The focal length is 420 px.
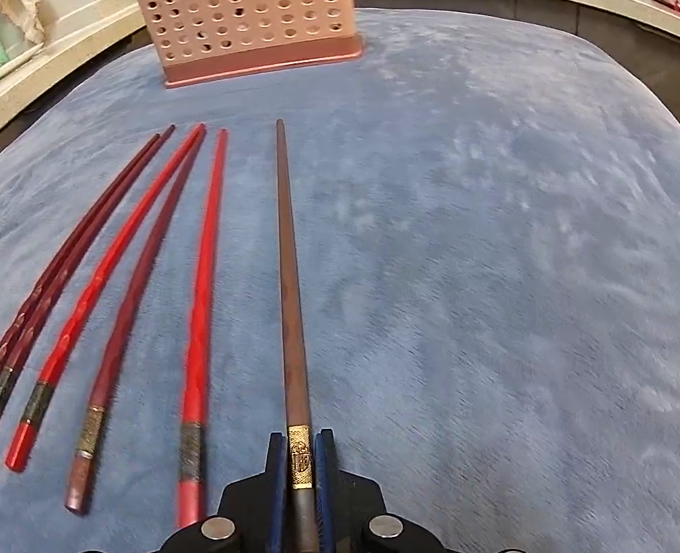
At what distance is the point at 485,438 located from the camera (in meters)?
0.12

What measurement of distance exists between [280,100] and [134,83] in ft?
0.75

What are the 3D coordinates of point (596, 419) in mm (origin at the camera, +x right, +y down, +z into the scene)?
(87, 43, 114)

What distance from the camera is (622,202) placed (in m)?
0.18

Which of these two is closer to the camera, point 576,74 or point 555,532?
point 555,532

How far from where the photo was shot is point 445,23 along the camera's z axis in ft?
1.37

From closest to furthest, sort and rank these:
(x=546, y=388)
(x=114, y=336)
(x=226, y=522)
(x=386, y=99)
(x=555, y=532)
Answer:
(x=226, y=522), (x=555, y=532), (x=546, y=388), (x=114, y=336), (x=386, y=99)

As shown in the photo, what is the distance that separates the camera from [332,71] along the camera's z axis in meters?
0.31

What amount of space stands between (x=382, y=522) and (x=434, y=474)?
0.146ft

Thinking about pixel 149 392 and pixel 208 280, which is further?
pixel 208 280

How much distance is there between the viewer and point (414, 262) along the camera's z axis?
16.5 cm

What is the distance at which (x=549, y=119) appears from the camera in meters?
0.24

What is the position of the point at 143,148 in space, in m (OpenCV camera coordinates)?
(-0.131, -0.093, 0.256)

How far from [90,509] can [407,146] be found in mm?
224

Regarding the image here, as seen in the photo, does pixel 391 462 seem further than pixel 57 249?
No

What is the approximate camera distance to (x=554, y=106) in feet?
0.84

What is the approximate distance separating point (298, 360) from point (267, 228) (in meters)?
0.07

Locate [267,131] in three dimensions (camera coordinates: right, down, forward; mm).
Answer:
(-44, -93, 250)

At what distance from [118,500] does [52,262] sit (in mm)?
142

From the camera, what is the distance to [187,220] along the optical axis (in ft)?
0.65

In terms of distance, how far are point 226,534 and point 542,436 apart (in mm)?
98

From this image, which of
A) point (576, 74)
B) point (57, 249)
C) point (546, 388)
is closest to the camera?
point (546, 388)

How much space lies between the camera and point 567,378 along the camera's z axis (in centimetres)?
12.5
